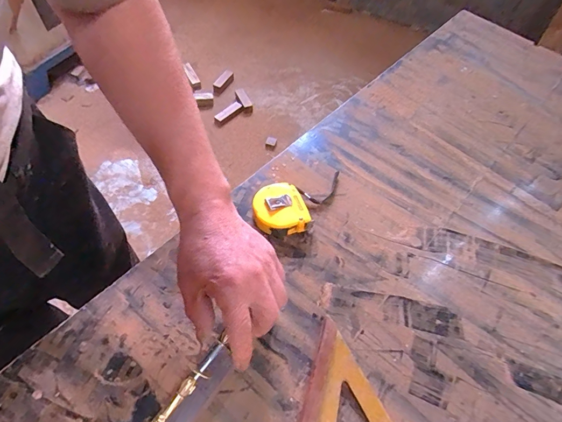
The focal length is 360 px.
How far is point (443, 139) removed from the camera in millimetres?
580

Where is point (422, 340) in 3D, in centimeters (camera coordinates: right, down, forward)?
(15.9, 14.6, 40.9)

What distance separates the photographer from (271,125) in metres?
1.579

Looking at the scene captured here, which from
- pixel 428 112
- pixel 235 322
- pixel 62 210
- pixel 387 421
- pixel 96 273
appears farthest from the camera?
pixel 428 112

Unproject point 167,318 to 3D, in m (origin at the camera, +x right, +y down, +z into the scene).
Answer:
(-0.126, 0.120, 0.406)

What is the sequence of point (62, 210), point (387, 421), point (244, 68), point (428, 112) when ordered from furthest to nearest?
1. point (244, 68)
2. point (428, 112)
3. point (62, 210)
4. point (387, 421)

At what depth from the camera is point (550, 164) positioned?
57.2cm

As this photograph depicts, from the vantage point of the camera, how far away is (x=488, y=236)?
0.488 metres

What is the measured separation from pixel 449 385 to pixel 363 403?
9.8cm

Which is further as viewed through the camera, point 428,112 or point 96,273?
point 428,112

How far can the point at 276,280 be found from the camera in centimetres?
35.4

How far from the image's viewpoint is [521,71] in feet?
2.270

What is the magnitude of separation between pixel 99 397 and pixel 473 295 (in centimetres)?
43.0

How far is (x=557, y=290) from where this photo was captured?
0.452 meters

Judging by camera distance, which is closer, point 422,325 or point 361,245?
point 422,325

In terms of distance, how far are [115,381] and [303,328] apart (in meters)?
0.202

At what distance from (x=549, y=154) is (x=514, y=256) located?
0.723 feet

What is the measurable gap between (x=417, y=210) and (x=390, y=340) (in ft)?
0.615

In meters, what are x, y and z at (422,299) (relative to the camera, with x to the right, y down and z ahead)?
(0.169, 0.106, 0.437)

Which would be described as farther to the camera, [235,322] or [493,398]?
[493,398]

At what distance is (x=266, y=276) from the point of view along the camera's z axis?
0.341 metres

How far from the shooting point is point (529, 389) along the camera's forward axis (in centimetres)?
38.8

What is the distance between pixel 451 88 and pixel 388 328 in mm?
466
